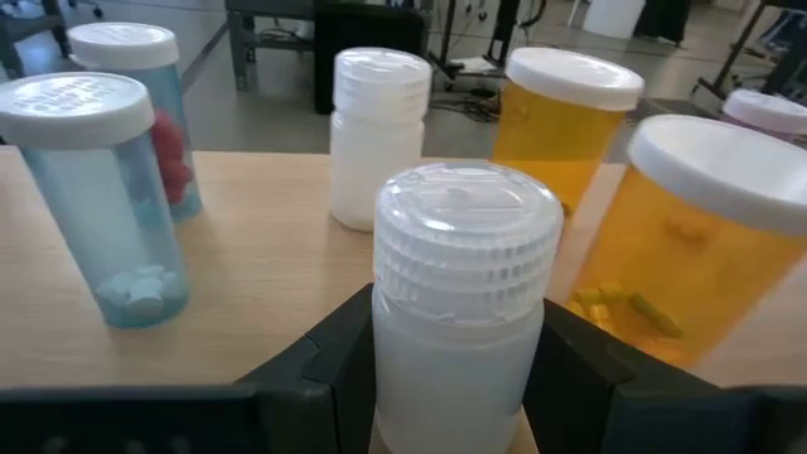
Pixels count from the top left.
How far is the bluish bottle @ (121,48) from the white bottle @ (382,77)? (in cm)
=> 7.5
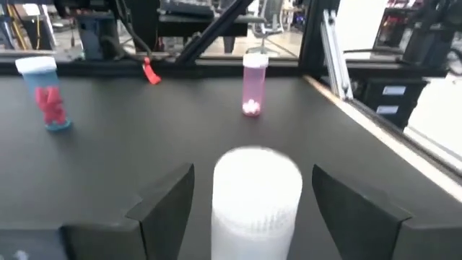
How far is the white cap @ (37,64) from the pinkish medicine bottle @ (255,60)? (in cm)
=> 19.6
